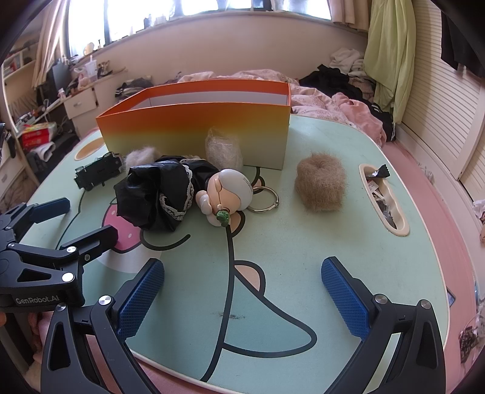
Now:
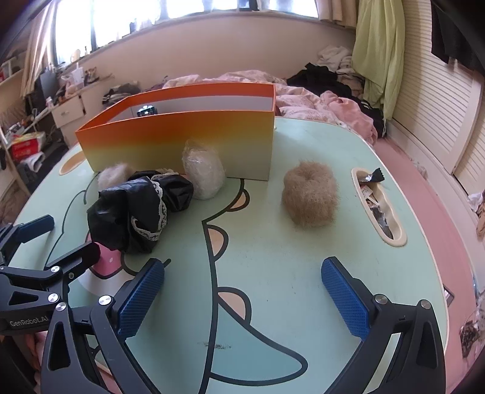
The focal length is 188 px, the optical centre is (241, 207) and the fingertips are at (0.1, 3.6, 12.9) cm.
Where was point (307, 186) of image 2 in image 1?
[318, 173]
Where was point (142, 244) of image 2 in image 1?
[167, 222]
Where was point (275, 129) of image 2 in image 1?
[289, 124]
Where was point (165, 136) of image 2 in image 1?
[189, 123]
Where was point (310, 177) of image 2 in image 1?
[321, 166]
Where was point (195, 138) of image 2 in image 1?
[216, 127]
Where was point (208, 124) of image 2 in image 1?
[229, 113]
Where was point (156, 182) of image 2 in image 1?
[185, 165]
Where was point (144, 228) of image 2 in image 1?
[171, 206]
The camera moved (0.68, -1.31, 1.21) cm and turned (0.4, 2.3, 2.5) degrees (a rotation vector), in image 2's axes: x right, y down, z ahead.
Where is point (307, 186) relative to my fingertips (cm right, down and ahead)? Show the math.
Match in image 1: (318, 173)
Lens distortion: too large to triangulate
Depth ≈ 12.7 cm
Right of the camera ≈ 4.7 cm
Down from the camera ≈ -1.5 cm
Offset = (right, down, depth) − fingertips = (4.7, -1.5, 12.7) − (0.1, 3.6, 12.9) = (4.6, -5.1, -0.2) cm
Would closing now pinch that exact spot? no
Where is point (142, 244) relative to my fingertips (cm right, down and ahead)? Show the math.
Match in image 1: (167, 222)
Lens distortion: too large to triangulate
Depth ≈ 11.5 cm
Right of the camera ≈ -6.8 cm
Down from the camera ≈ 2.5 cm
Offset = (right, down, depth) − fingertips = (-6.8, 2.5, 11.5) − (0.1, 3.6, 12.9) = (-6.9, -1.1, -1.4) cm
Would closing now pinch that exact spot? no
